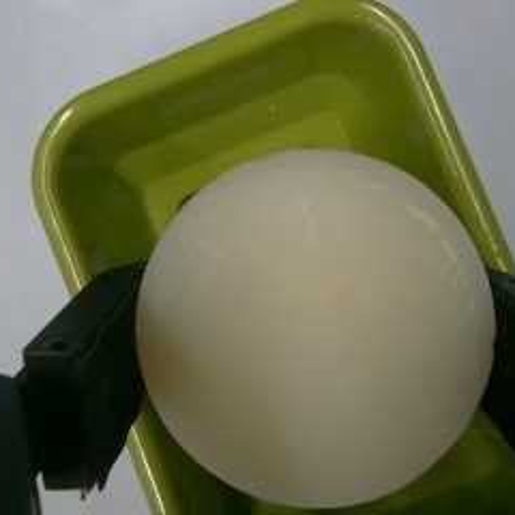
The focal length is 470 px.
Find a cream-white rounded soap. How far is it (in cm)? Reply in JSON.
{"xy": [314, 310], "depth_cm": 6.6}
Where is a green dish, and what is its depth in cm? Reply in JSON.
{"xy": [314, 78], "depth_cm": 11.8}
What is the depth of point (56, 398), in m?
0.06
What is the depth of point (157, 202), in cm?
12.9
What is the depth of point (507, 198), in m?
0.13
